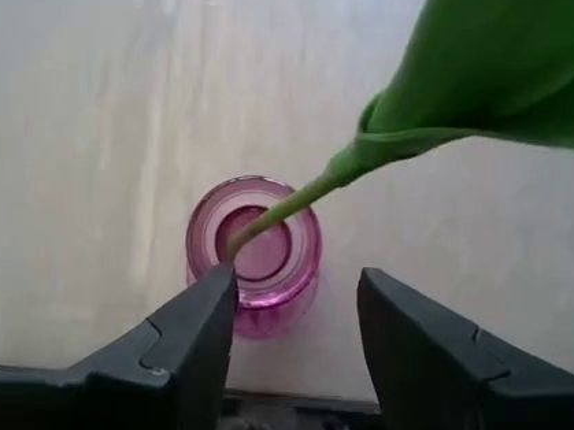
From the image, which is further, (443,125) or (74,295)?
(74,295)

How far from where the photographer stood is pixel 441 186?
26.8cm

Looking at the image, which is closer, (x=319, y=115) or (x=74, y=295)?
(x=74, y=295)

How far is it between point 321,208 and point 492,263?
102 millimetres

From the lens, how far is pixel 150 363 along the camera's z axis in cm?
6.0

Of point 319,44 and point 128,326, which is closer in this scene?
point 128,326

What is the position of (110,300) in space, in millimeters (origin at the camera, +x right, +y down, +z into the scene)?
(-99, 48, 239)

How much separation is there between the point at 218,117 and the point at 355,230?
0.343 ft

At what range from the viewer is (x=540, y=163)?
0.277 metres

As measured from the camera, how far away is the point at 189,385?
0.210 feet

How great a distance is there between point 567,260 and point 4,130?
33.7cm

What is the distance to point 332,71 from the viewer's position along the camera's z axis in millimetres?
274

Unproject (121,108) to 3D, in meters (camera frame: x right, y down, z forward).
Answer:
(-0.100, -0.064, 0.257)

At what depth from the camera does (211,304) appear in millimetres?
82

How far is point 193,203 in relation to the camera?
25.2 centimetres

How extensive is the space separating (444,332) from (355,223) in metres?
0.186

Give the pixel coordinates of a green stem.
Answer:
[276, 215]

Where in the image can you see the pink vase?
[254,252]

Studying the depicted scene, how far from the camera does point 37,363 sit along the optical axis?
229 mm
